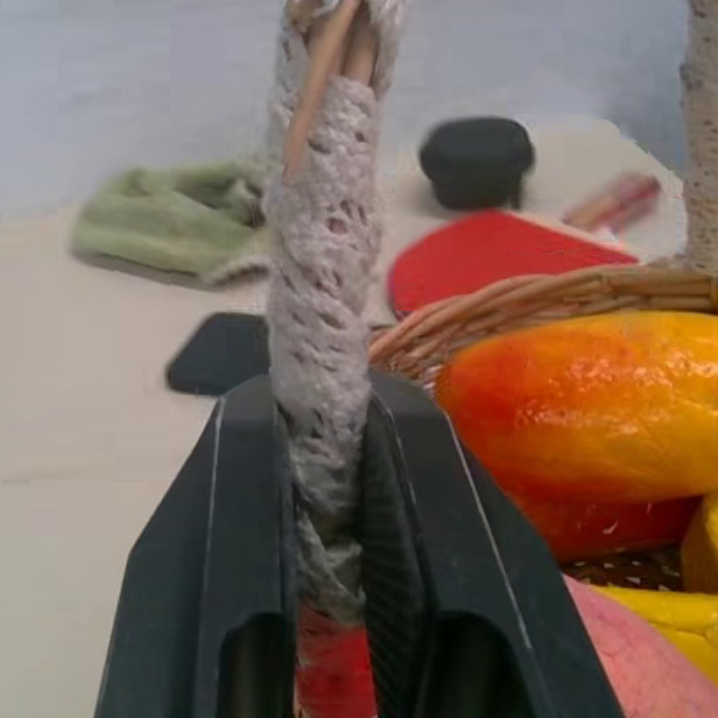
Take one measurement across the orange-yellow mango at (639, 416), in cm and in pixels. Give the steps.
Real span ≈ 5.3 cm
Edges: (639, 313), (639, 502)
Span in pixels = 502 - 313 = 189 px
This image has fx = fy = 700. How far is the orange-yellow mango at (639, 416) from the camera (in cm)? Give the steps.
Depth = focal length * real span / span in pixels = 700 * 5.3 / 189 = 19.6 cm
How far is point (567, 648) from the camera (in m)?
0.057
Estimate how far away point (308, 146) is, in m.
0.075
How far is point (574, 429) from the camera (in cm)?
18.2
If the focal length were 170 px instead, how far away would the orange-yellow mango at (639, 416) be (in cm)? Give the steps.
Depth = focal length * real span / span in pixels = 170 * 5.3 / 189 = 4.8 cm
